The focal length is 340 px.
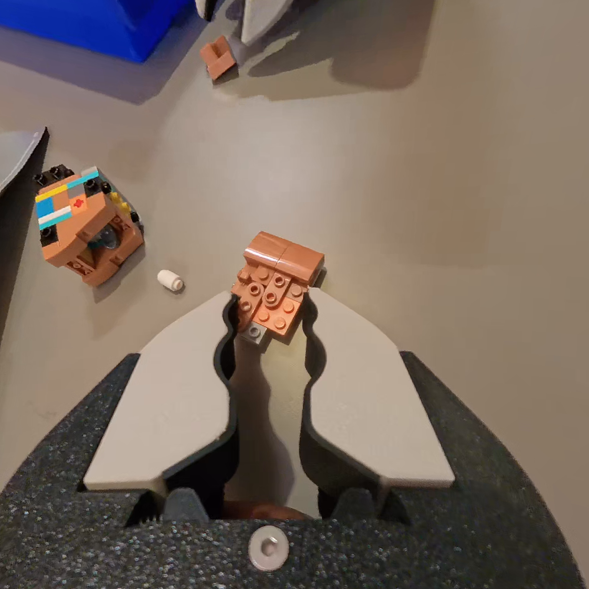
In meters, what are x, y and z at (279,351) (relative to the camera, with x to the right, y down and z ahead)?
(-0.007, 0.027, 0.149)

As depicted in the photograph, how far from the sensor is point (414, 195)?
0.559 ft

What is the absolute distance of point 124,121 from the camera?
0.695 ft

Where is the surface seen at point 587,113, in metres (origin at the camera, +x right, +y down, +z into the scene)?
(0.137, -0.083, 0.176)

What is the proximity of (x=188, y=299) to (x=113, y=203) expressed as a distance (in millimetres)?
57

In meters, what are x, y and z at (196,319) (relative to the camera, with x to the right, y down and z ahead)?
(-0.032, 0.009, 0.106)

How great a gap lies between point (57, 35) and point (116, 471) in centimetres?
30.6

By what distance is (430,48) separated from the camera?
0.20 meters

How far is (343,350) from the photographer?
0.10 metres

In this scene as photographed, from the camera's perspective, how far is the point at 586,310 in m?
0.14

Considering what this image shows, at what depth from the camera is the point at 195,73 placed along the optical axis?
0.718 ft

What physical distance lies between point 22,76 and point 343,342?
0.995 ft

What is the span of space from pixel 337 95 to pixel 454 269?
118mm

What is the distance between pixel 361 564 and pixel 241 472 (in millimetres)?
98

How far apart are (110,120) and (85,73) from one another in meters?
0.05

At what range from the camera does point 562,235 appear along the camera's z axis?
15.5cm

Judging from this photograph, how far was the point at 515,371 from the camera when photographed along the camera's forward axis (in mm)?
136

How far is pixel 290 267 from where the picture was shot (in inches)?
5.72
